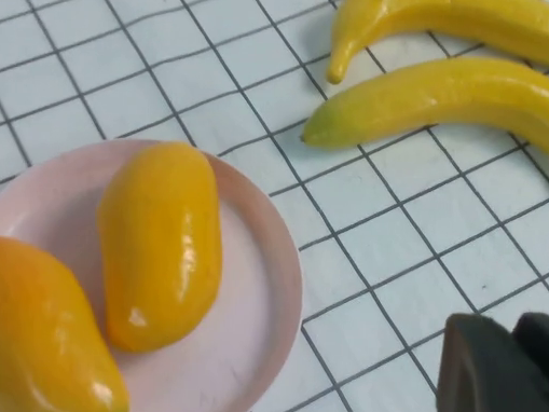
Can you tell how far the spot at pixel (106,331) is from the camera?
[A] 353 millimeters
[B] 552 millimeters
A

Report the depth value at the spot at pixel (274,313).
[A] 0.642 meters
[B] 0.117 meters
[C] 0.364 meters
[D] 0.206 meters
C

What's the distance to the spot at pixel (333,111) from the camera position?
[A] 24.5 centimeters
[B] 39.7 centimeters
B

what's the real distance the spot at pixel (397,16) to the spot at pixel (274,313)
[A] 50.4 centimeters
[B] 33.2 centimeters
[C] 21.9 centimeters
C

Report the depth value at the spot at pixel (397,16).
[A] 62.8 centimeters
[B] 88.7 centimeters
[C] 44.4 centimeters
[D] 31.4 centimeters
C

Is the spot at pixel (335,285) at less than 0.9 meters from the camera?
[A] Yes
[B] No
A

